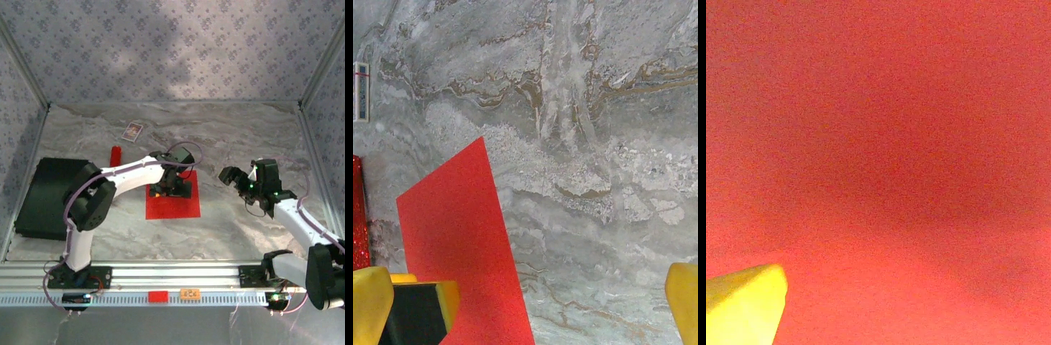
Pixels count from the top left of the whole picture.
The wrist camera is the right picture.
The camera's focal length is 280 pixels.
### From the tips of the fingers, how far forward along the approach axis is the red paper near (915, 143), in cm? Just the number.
2.2

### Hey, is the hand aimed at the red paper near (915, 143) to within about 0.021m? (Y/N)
N.

